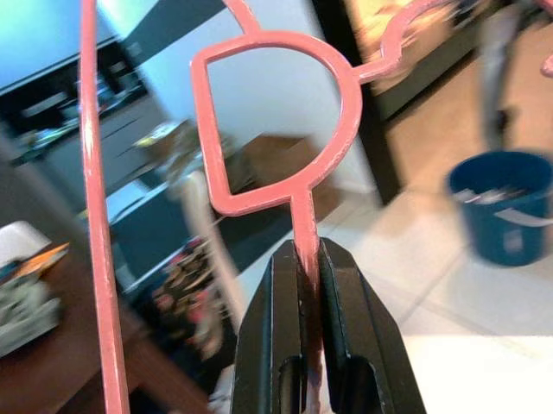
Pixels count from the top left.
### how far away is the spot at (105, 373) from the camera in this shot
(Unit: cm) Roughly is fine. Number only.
11

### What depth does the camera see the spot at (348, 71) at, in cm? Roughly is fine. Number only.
12

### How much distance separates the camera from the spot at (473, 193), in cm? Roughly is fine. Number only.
105

